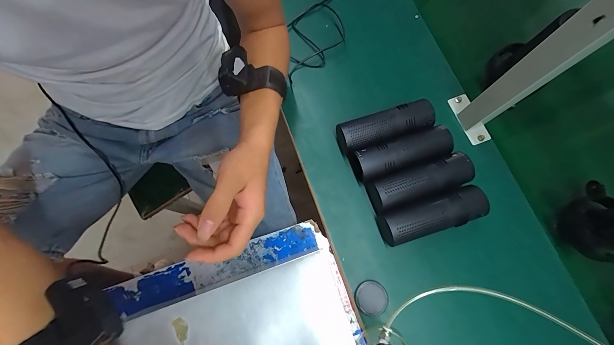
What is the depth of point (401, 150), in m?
0.427
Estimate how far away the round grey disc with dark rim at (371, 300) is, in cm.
42.0
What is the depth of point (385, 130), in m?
0.434
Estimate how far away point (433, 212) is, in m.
0.409
